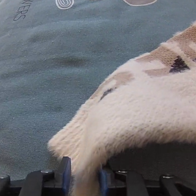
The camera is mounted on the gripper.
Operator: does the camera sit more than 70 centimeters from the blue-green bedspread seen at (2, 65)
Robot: no
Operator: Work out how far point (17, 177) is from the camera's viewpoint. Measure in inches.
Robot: It's roughly 8.1 inches from the lens.
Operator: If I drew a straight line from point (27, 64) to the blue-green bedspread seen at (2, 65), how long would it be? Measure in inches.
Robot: Roughly 2.0 inches in a straight line.
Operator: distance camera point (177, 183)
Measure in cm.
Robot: 8.5 centimeters.
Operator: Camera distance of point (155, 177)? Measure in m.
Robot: It's 0.176 meters away.
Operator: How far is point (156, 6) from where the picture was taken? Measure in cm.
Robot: The depth is 29.4 centimeters.
